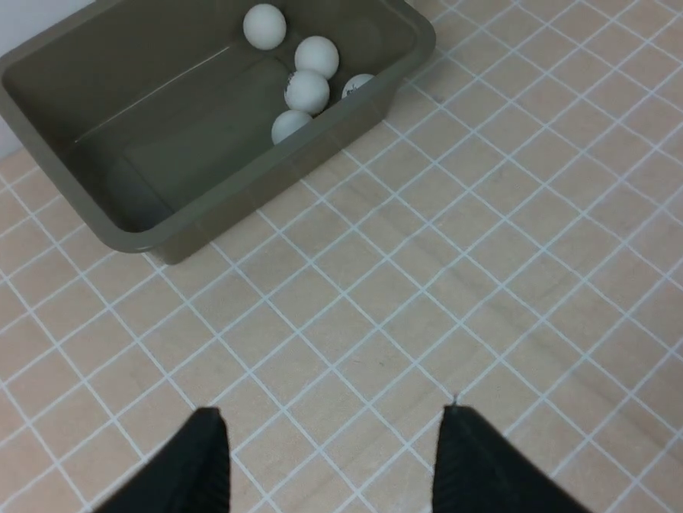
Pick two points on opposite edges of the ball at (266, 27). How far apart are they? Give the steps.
Real size ≈ 4.0 cm
Edge pixels: (243, 27), (286, 27)
Apparent size = 286 − 243 = 43 px
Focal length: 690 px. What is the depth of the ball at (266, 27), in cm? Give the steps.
Depth = focal length × real size ÷ apparent size = 690 × 4.0 ÷ 43 = 64.2 cm
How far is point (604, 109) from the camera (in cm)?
60.8
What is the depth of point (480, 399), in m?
0.493
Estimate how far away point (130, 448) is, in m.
0.490
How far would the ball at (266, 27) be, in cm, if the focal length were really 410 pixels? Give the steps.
Depth = focal length × real size ÷ apparent size = 410 × 4.0 ÷ 43 = 38.1 cm
